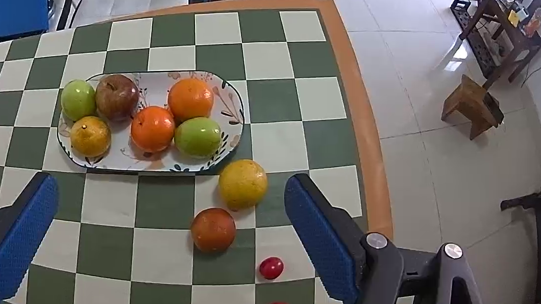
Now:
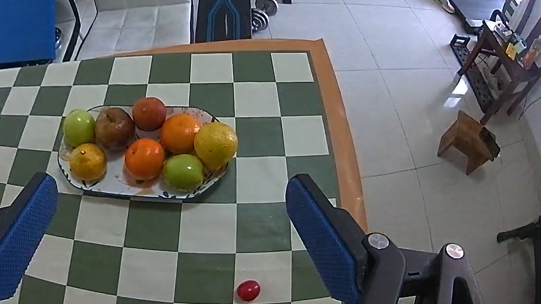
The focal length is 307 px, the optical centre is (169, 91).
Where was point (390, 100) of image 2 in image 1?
[392, 62]
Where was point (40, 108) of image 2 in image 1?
[35, 81]
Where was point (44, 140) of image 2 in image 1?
[41, 116]
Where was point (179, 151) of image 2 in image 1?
[191, 117]
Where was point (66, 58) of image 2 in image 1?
[60, 27]
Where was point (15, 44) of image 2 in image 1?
[6, 17]
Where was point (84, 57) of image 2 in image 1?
[79, 24]
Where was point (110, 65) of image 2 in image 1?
[107, 31]
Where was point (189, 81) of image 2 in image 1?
[194, 43]
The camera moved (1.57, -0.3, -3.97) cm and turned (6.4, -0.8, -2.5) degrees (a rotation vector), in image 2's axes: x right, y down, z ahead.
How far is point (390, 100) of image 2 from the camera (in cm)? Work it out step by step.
Match in image 1: (392, 62)
Lens distortion: too large to triangulate
Estimated depth ≈ 125.9 cm
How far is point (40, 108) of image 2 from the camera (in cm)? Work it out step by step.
Match in image 1: (35, 81)
Lens distortion: too large to triangulate
Estimated depth ≈ 58.2 cm
